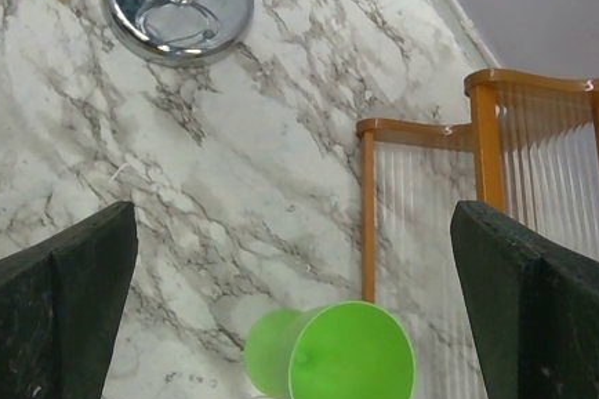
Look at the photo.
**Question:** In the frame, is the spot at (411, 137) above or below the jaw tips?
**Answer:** Above.

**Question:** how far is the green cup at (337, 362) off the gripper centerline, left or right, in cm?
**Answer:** Right by 2.1 centimetres.

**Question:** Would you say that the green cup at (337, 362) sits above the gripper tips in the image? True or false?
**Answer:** False.

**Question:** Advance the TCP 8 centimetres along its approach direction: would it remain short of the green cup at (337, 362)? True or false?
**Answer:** False.

